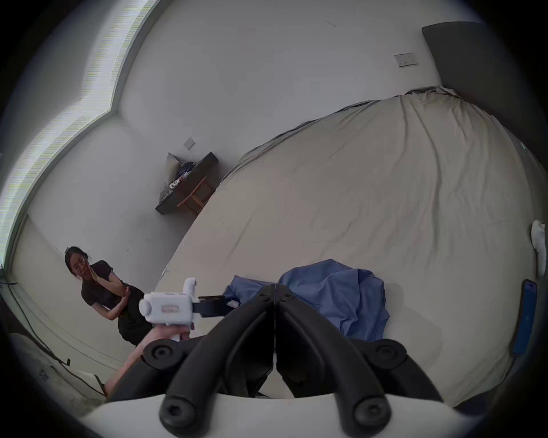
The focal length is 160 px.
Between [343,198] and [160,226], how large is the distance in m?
2.220

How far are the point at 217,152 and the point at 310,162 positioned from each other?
1.305m

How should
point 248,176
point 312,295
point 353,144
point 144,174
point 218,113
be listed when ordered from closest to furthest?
point 312,295 < point 353,144 < point 248,176 < point 218,113 < point 144,174

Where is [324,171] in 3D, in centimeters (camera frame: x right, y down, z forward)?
(18.9, -18.1, 57.8)

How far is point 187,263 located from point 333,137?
99.0cm

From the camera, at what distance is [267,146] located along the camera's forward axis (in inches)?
48.86

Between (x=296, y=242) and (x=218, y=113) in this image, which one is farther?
(x=218, y=113)

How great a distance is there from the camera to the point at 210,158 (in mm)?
1608

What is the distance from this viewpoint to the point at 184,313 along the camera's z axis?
26.8cm

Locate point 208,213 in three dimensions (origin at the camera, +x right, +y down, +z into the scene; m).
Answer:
(-0.432, -0.037, 1.010)

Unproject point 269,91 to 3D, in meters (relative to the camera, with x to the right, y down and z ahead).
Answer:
(-0.038, -0.992, 1.000)

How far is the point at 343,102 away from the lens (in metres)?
0.920

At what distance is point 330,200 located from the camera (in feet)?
1.529

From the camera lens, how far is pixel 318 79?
84.0cm

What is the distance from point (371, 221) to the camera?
341mm

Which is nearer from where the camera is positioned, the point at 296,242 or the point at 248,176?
the point at 296,242

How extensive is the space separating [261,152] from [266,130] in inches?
10.52

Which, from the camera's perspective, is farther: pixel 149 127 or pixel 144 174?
pixel 144 174

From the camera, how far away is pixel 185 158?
177.7cm

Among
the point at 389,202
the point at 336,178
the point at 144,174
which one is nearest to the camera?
the point at 389,202

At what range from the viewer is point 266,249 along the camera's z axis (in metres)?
0.484

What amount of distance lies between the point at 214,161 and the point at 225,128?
417 mm

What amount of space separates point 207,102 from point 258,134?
1.939ft
